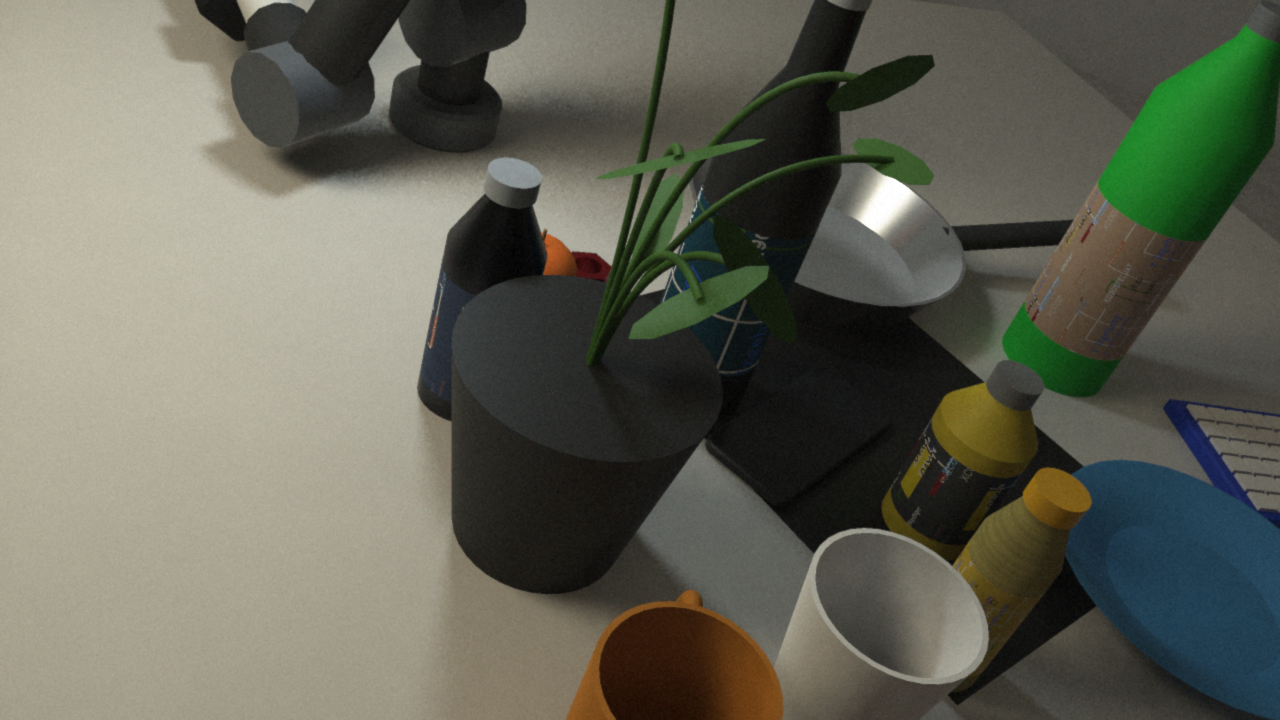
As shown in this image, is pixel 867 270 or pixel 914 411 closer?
pixel 914 411

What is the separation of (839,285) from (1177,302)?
38.1 centimetres

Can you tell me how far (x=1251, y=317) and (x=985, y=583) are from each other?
67.5 cm

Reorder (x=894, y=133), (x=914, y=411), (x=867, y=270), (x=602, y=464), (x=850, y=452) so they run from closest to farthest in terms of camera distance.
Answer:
(x=602, y=464) < (x=850, y=452) < (x=914, y=411) < (x=867, y=270) < (x=894, y=133)

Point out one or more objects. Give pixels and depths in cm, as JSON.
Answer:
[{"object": "mug", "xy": [677, 668], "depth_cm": 51.6}, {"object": "plate", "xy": [1184, 578], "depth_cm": 76.6}]

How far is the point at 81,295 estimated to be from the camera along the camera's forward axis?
691 mm

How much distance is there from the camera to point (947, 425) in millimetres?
676

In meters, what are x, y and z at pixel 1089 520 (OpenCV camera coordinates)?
(0.307, 0.110, 0.774)

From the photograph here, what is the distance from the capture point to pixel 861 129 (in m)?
1.186

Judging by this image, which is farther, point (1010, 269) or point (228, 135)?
point (1010, 269)

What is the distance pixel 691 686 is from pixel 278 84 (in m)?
0.515

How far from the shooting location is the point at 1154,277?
832mm

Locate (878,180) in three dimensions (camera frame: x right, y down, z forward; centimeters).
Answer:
(21.4, -16.1, 101.8)

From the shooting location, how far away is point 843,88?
0.456m

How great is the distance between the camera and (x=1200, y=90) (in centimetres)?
76.8

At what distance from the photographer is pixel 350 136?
2.980 ft

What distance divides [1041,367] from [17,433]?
2.347 feet

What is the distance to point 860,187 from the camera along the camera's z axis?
3.358 feet
